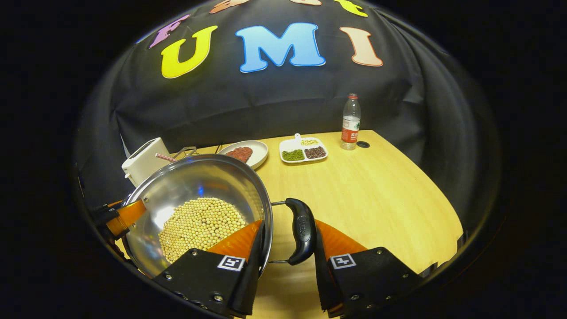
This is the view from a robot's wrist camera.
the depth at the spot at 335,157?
It's about 46.6 cm away.
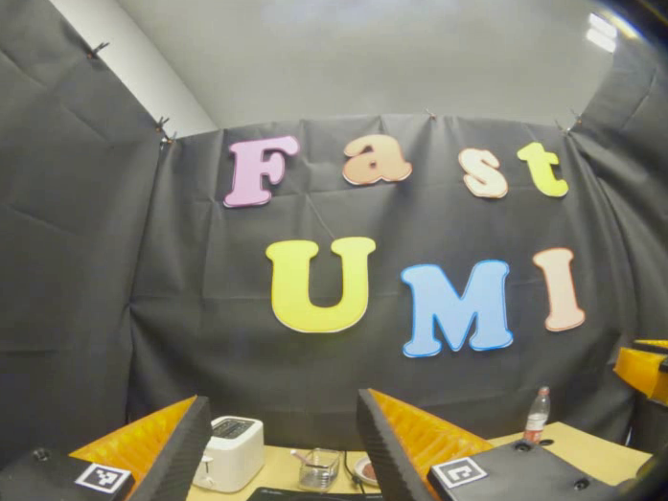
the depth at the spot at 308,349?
It's about 91.4 cm away.
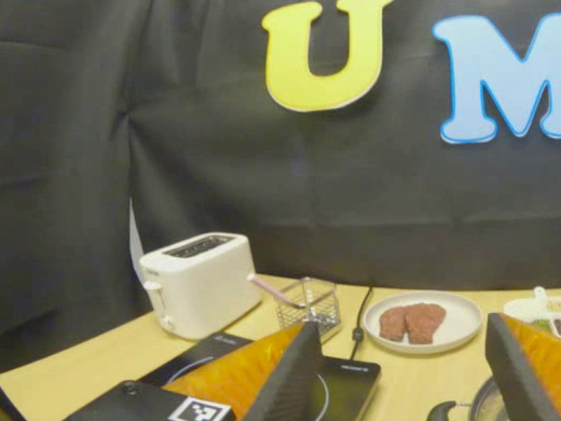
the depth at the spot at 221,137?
It's about 93.8 cm away.
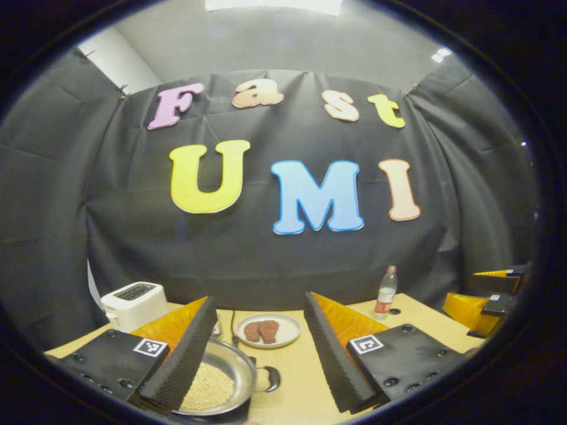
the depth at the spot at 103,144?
It's about 66.4 cm away.
